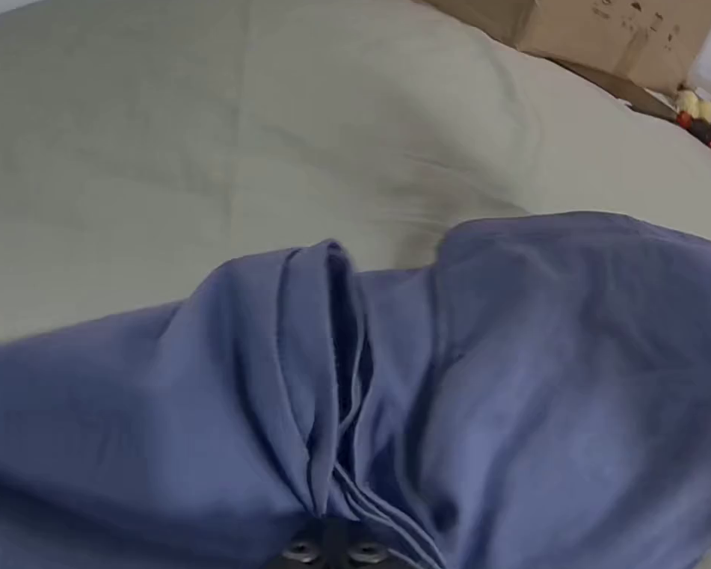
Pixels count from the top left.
Which sits closer to the camera, the point at column 330, row 165 or the point at column 19, row 470, in this frame?
A) the point at column 19, row 470
B) the point at column 330, row 165
A)
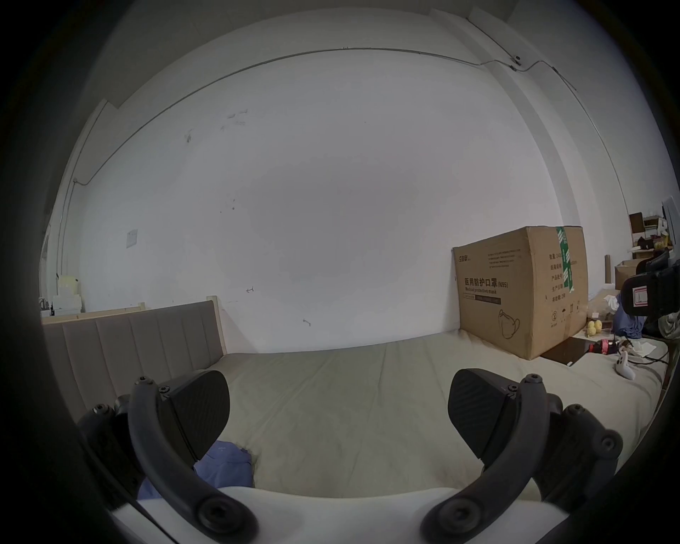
Which sits closer to the camera, the point at column 221, row 182 or the point at column 288, row 375, in this frame?
A) the point at column 288, row 375
B) the point at column 221, row 182
A)
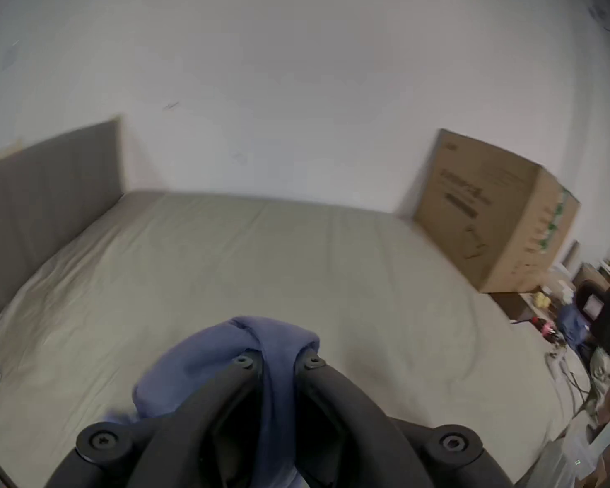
Which sits closer to the camera, the point at column 100, row 229 or the point at column 247, row 101, in this frame?
A) the point at column 247, row 101
B) the point at column 100, row 229
B)
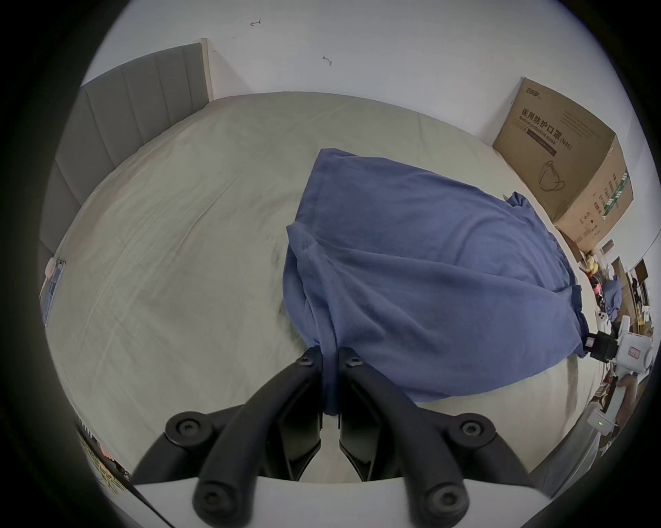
Which sits closer to the camera, the point at column 202, row 179 or the point at column 457, row 394, in this frame?
A) the point at column 202, row 179
B) the point at column 457, row 394
B)
